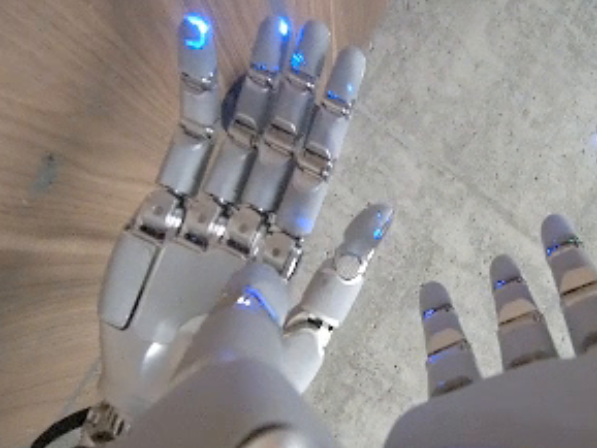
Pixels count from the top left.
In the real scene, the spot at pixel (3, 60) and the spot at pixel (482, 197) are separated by 703 millimetres, point to point.
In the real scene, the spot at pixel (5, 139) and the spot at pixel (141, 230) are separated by 95 millimetres, point to point.
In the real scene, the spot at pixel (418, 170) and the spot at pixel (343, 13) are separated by 289 millimetres, point to point.
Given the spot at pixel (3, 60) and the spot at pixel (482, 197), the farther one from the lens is the spot at pixel (482, 197).
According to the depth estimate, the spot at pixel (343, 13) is 626 millimetres from the camera.
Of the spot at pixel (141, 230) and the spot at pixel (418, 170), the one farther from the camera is the spot at pixel (418, 170).
